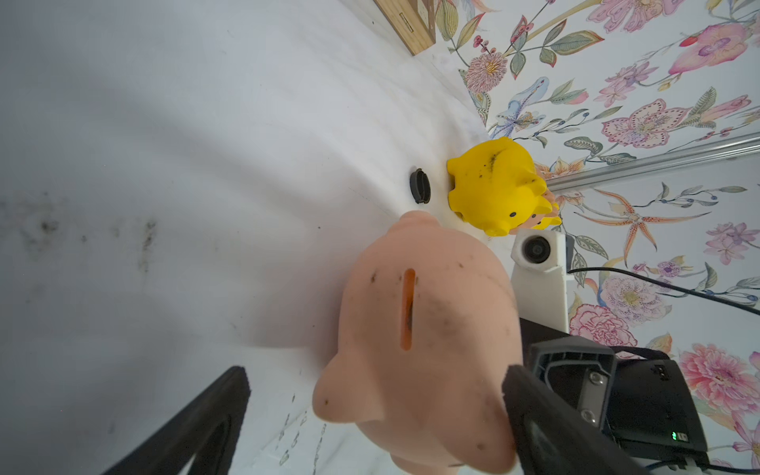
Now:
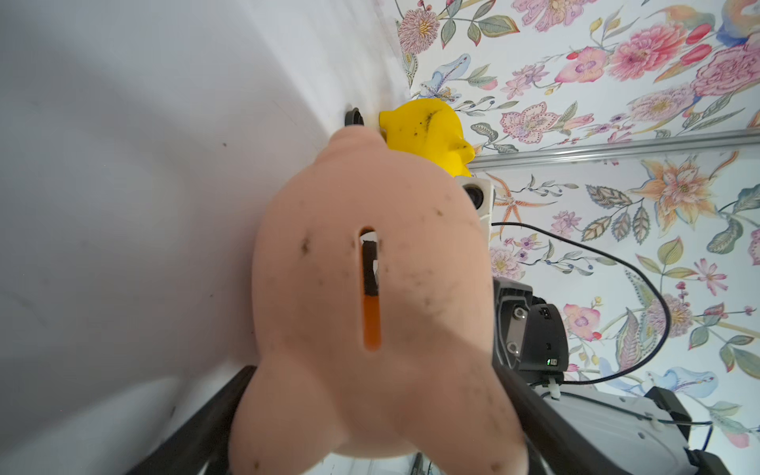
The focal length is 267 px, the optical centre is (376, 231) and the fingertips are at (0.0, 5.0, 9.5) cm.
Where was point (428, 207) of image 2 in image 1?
[453, 261]
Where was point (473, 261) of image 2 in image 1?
[486, 302]
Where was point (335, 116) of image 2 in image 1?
[400, 180]
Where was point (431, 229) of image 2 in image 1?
[453, 275]
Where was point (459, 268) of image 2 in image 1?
[472, 305]
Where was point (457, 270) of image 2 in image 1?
[471, 305]
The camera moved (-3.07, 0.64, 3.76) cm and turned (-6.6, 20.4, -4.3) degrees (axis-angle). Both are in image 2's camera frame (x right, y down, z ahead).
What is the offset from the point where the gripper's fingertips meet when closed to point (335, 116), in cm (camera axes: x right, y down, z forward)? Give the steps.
Same point in image 1: (400, 180)
Lens distortion: small, but non-square pixels can throw off triangulation
Estimated depth ≈ 20.2 cm
Right of the camera ≈ -3.1 cm
Down from the camera ≈ -8.2 cm
Offset = (right, down, depth) − fingertips = (-3.1, -8.2, 20.2) − (0.0, 5.0, 9.5) = (-3.1, -13.2, 10.7) cm
Is that point where the fingertips would close? no
